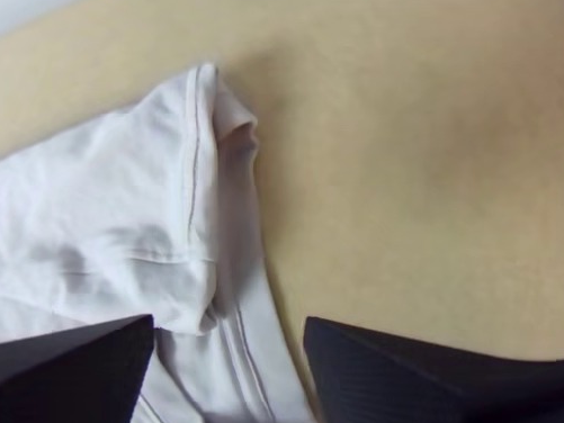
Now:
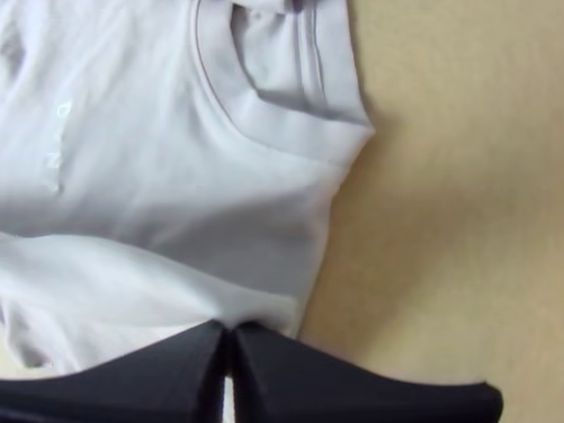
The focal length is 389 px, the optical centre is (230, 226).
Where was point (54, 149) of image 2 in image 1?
out of view
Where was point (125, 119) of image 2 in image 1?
out of view
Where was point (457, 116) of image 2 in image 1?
hidden
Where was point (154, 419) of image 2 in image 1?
on the gripper
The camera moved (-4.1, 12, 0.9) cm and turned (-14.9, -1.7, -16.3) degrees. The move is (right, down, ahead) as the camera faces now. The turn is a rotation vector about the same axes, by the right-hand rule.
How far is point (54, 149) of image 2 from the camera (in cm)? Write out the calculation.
Same point in image 1: out of view, so can't triangulate
Estimated depth ≈ 19.8 cm
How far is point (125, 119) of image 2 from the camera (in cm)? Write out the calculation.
Same point in image 1: out of view, so can't triangulate
Estimated depth ≈ 19.0 cm
